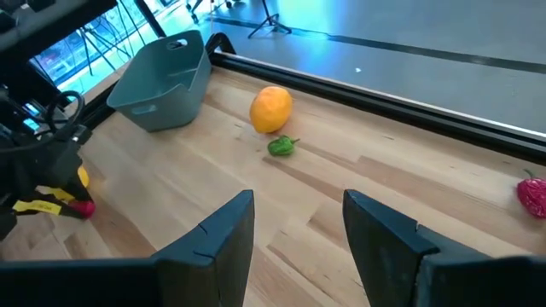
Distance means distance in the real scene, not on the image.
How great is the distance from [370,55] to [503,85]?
0.773 m

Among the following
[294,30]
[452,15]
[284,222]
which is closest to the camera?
[284,222]

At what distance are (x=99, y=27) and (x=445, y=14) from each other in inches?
126.24

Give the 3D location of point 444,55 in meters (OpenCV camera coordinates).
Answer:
(1.017, -0.604, 1.679)

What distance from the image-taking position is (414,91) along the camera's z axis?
1.567 metres

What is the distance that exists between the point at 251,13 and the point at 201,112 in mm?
2734

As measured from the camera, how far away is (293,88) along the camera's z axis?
1.546ft

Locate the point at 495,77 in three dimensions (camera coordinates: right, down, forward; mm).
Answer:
(1165, -415, 1469)

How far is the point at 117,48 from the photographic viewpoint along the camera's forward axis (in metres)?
2.837

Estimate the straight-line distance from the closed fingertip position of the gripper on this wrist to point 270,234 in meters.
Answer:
0.224

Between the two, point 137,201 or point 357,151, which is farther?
point 137,201

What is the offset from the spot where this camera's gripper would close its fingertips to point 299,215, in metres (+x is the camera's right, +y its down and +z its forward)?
(0.016, 0.053, 0.216)

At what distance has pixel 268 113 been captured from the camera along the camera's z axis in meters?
0.385

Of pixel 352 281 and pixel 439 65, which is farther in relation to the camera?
pixel 439 65

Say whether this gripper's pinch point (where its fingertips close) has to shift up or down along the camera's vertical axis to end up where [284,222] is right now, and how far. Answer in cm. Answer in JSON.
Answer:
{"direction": "down", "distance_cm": 6.1}

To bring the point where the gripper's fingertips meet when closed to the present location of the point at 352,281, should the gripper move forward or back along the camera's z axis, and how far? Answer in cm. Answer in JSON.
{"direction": "forward", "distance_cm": 15.7}

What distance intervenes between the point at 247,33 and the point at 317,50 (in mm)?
861

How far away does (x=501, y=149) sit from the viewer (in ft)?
0.987

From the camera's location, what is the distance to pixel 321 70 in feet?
6.329

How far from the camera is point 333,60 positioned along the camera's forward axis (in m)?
1.969

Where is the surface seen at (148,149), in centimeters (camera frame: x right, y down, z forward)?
(-22.7, -0.9, 48.6)

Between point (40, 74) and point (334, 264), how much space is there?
0.914 meters

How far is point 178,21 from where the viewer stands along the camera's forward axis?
3183mm

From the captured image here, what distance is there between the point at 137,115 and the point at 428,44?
190.2 cm

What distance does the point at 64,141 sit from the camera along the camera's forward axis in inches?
13.36

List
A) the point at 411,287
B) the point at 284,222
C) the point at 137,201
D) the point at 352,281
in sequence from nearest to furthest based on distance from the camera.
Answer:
the point at 411,287 → the point at 352,281 → the point at 284,222 → the point at 137,201

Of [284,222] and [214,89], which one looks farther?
[214,89]
